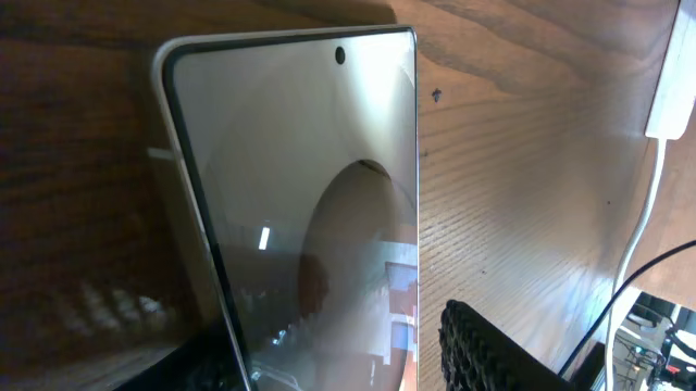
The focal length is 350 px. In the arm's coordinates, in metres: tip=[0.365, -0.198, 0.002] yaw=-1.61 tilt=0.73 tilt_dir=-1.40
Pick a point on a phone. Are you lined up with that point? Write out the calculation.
Phone: pixel (288, 146)
Spot straight below the gripper: (315, 297)
Error right in the picture ≈ -0.007 m
Error up in the picture ≈ 0.047 m
Picture right, in the arm's axes = (cos(yaw), sin(yaw)) = (cos(-1.61), sin(-1.61)) = (-0.039, -0.999)
Picture up, in the arm's axes = (-sin(yaw), cos(yaw)) = (0.999, -0.039)
Move = error right × picture right + error up × picture up = -0.007 × (-0.039, -0.999) + 0.047 × (0.999, -0.039) = (0.047, 0.005) m
Target = tip + move = (0.365, -0.198) + (0.047, 0.005) = (0.412, -0.193) m
Distance to move = √(0.047² + 0.005²) = 0.047 m
Lined up (within 0.02 m)? 0.047 ≥ 0.02, so no
